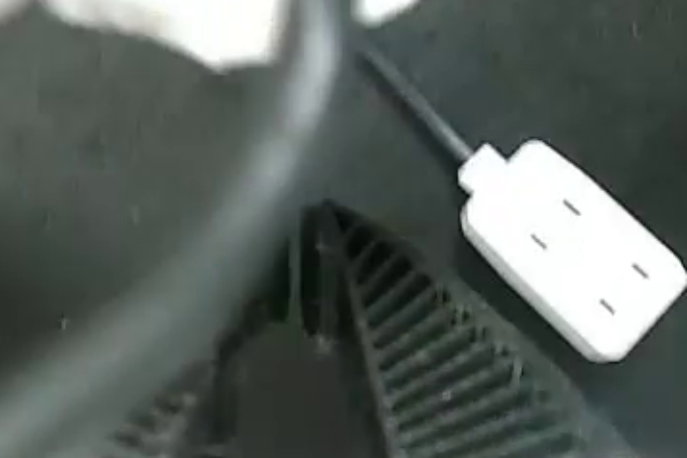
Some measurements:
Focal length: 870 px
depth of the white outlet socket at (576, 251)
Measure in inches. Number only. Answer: 8.3
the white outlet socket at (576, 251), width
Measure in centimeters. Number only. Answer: 3.3
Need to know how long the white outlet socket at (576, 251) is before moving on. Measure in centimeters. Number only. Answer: 5.8
